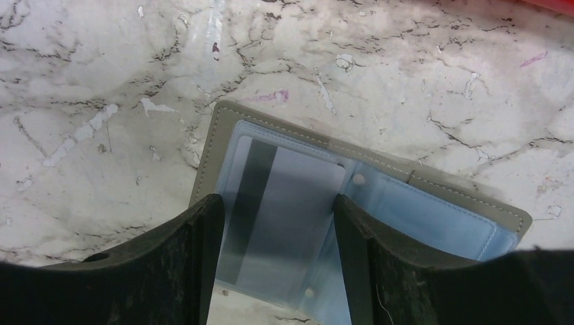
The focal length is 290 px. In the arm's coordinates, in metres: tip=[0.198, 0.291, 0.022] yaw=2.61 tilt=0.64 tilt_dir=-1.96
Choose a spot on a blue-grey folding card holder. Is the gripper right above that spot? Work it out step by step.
Blue-grey folding card holder: at (277, 168)
Spot straight below the gripper: (279, 198)
Gap right in the image ≈ -0.001 m
Gap up in the image ≈ 0.017 m
Image right, in the arm's axes = (cos(yaw), sin(yaw)) = (cos(2.61), sin(2.61)) = (-0.862, 0.507)
Image up, in the arm's axes = (-sin(yaw), cos(yaw)) = (-0.507, -0.862)
Move = gap right × image right + gap up × image up = -0.001 × (-0.862, 0.507) + 0.017 × (-0.507, -0.862) = (-0.008, -0.015) m
Goal = tip + move = (0.198, 0.291) + (-0.008, -0.015) = (0.190, 0.276) m
Distance to move = √((-0.008)² + (-0.015)²) = 0.017 m
Lined up (within 0.02 m)? 0.017 < 0.02, so yes
